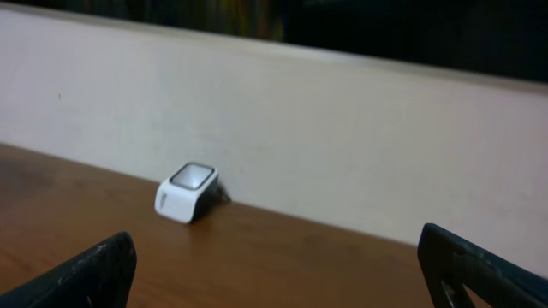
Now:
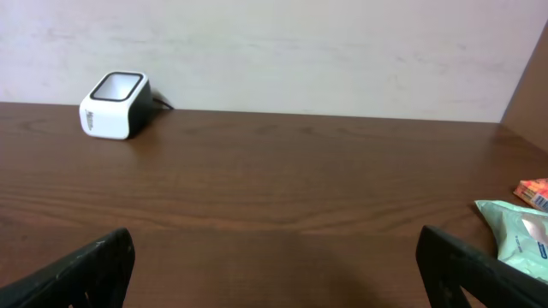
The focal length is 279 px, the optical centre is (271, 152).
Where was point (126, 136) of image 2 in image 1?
[188, 221]
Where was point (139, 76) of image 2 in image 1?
[212, 170]
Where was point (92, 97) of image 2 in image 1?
[170, 181]
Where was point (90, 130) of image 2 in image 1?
[160, 209]
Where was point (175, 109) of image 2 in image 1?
[232, 202]
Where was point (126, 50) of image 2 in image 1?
[206, 146]
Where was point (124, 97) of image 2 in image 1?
[196, 187]
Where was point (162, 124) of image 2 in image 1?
[218, 214]
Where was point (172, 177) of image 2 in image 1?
[220, 273]
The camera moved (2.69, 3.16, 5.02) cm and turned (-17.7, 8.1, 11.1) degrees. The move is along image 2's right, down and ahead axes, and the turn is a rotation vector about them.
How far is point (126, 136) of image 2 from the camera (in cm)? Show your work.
In image 1: (188, 221)
Lens distortion: small
Without the rotation = (188, 221) rotated by (17.7, -8.1, -11.1) degrees = (154, 154)
Shift in x = 154 - 126 = 28 px
Pixels from centre = 154 - 271 = -117 px
Depth = (focal length * move right - pixels from centre * move ahead) / shift = (279 * 2.69 - (-117) * 5.02) / 28 = (750.51 - (-587.34)) / 28 = 1337.85 / 28 = 47.8 cm
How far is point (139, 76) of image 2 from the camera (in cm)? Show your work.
In image 1: (212, 170)
Lens distortion: small
Without the rotation = (212, 170) rotated by (17.7, -8.1, -11.1) degrees = (164, 98)
Shift in x = 164 - 139 = 25 px
Pixels from centre = 164 - 271 = -107 px
Depth = (focal length * move right - pixels from centre * move ahead) / shift = (279 * 2.69 - (-107) * 5.02) / 25 = (750.51 - (-537.14)) / 25 = 1287.65 / 25 = 51.5 cm
